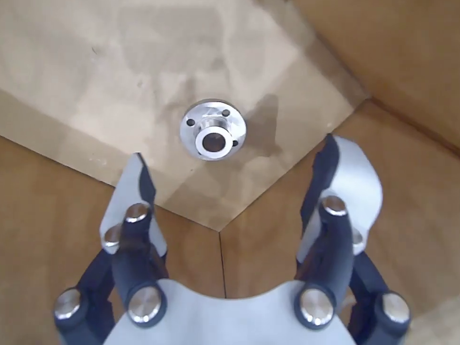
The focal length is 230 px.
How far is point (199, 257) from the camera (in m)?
0.23
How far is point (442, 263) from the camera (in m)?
0.11
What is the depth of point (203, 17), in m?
0.15
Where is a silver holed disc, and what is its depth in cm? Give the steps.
Position in the image: (212, 128)
Edge pixels: (179, 130), (246, 130)
Size in pixels = 246 - 179 = 67 px
Actual size: about 5.6 cm
Depth = focal length * actual size / size in pixels = 230 * 5.6 / 67 = 19.2 cm
